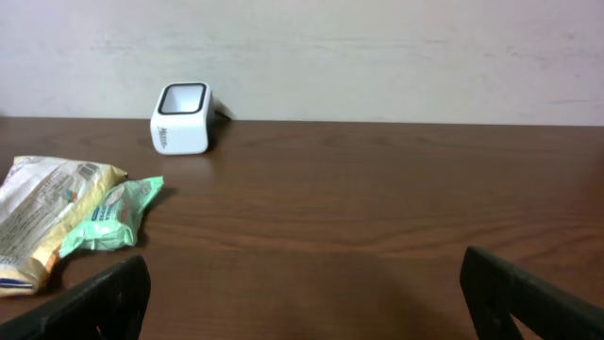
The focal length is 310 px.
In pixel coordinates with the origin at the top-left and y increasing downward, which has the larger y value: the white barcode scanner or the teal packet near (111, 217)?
the teal packet
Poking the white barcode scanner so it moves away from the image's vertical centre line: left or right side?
right
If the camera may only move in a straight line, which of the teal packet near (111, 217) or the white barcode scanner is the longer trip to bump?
the white barcode scanner
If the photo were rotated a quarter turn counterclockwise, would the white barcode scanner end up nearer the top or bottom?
bottom
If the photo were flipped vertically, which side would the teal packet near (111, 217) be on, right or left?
left
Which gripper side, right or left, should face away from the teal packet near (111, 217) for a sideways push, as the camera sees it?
right
